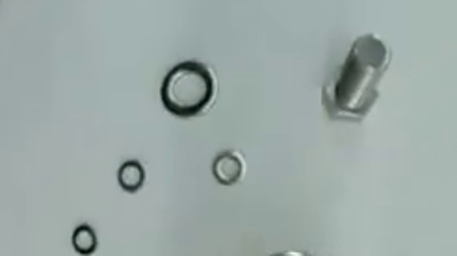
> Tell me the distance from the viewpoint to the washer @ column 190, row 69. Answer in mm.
Looks like 240mm.
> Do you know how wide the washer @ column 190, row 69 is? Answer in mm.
Around 36mm, I'd say.
